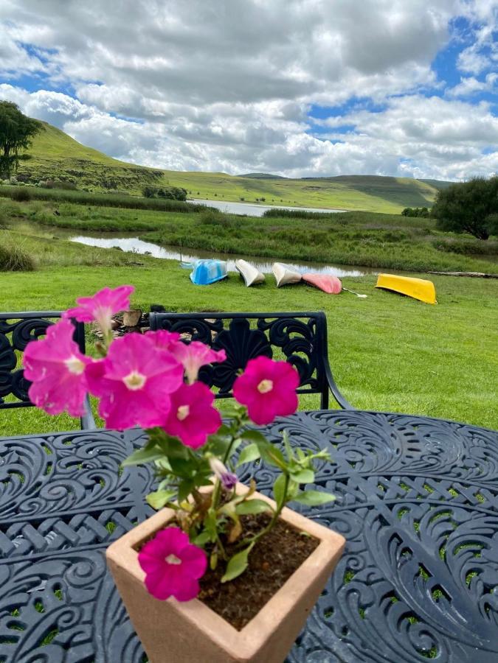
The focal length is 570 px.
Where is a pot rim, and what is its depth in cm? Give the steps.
Location: (269, 609)
Opposite edges: (108, 558), (327, 576)
Size in the image = sqrt((327 - 108)^2 + (576 - 558)^2) = 220 px
Physical size ≈ 18.0 cm
Distance from the camera = focal length * physical size / size in the image = 570 * 18.0 / 220 = 46.6 cm
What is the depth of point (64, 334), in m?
0.455
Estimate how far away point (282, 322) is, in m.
0.649
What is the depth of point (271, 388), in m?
0.458
